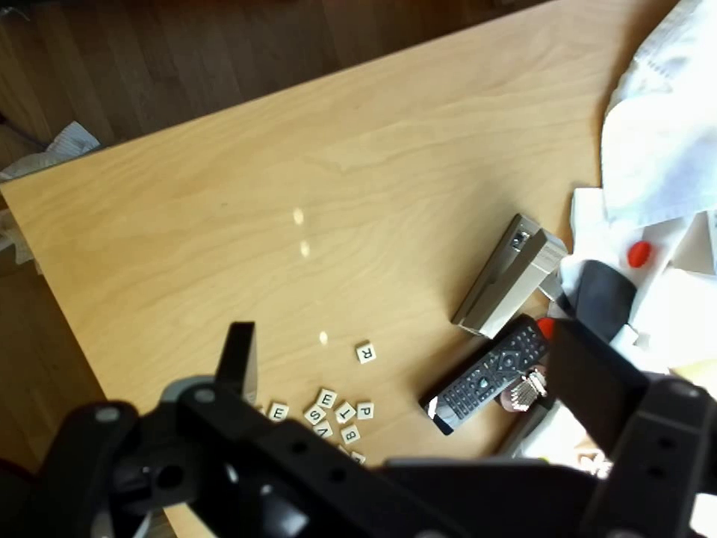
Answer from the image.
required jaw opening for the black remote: 53 mm.
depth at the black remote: 612 mm.
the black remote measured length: 159 mm.
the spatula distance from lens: 670 mm.
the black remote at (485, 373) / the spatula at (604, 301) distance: 191 mm.
